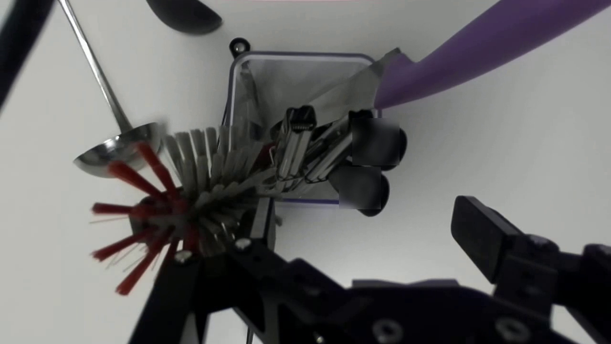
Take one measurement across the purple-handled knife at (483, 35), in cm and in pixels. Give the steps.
Physical span: about 2.4 cm
Edges: (475, 19), (499, 66)
Span in the image = sqrt((499 - 475)^2 + (66 - 19)^2) = 53 px
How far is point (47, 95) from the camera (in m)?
0.40
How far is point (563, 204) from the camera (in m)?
0.37
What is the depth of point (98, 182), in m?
0.39
